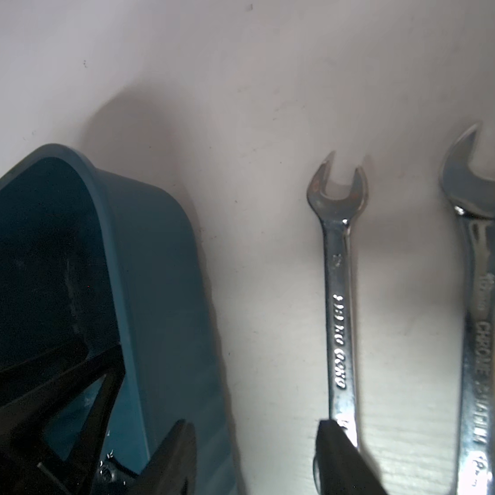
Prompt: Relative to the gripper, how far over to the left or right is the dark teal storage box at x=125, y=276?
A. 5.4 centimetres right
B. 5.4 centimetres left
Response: B

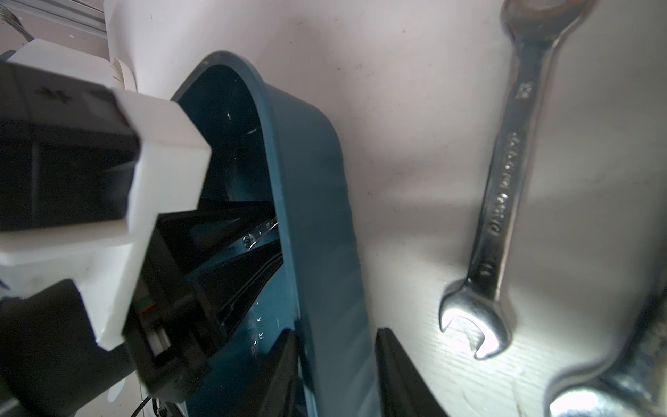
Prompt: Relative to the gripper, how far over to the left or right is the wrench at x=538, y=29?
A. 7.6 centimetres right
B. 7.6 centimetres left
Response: A

